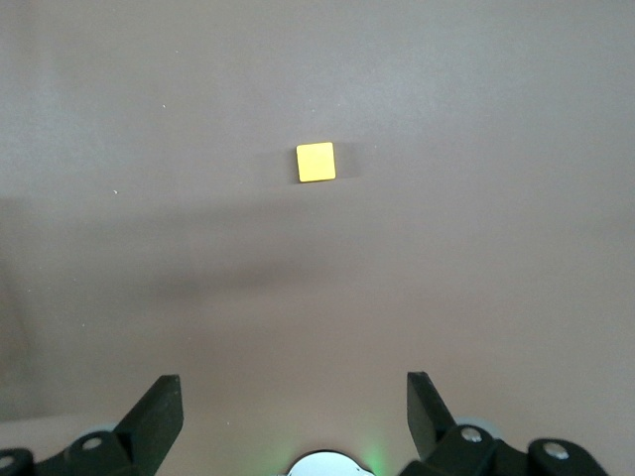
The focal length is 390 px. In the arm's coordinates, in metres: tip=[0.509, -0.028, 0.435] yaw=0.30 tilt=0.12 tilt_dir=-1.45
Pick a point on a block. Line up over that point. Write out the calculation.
Block: pixel (316, 158)
Spot straight below the gripper: (315, 211)
Gap right in the image ~ 0.002 m
Gap up in the image ~ 0.082 m
Image right, in the arm's axes = (cos(yaw), sin(yaw)) = (cos(0.30), sin(0.30)) = (0.955, 0.296)
Image up, in the arm's axes = (-sin(yaw), cos(yaw)) = (-0.296, 0.955)
Move = gap right * image right + gap up * image up = 0.002 * (0.955, 0.296) + 0.082 * (-0.296, 0.955) = (-0.022, 0.079) m
Goal = tip + move = (0.509, -0.028) + (-0.022, 0.079) = (0.487, 0.051) m
Distance to move = sqrt((-0.022)**2 + 0.079**2) = 0.082 m
Lined up before the move (within 0.02 m)? 0.082 >= 0.02, so no
